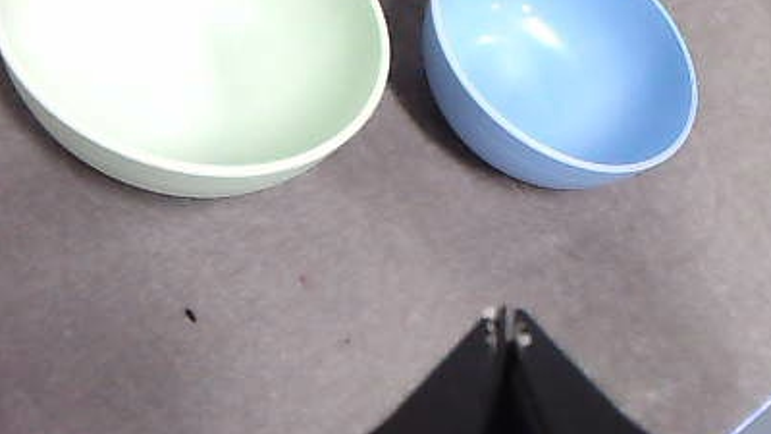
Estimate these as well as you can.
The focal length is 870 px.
The arm's lateral step to align the jaws with the blue bowl near (563, 80) is 3.0 cm right.
Ignoring sideways offset, the blue bowl near (563, 80) is ahead of the fingertips along the gripper's axis by 31.8 cm.
